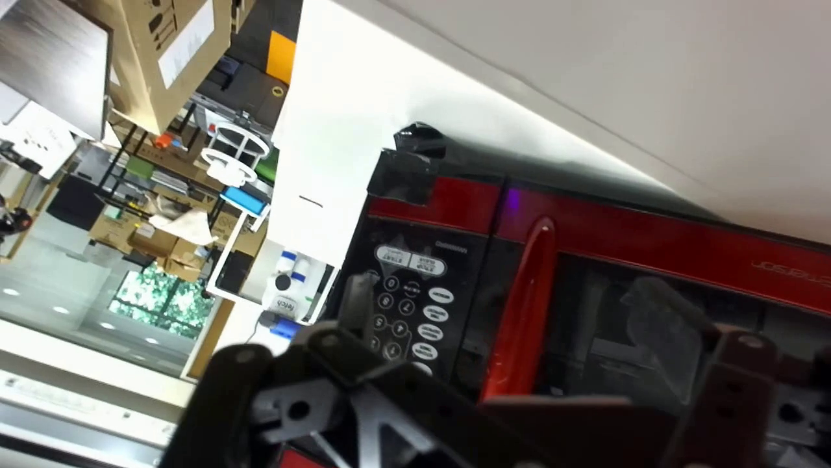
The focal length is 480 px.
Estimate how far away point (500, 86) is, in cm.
30.1
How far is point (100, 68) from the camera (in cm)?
87.2
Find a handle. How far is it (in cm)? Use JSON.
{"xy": [526, 299], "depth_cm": 28.4}
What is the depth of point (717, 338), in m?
0.121
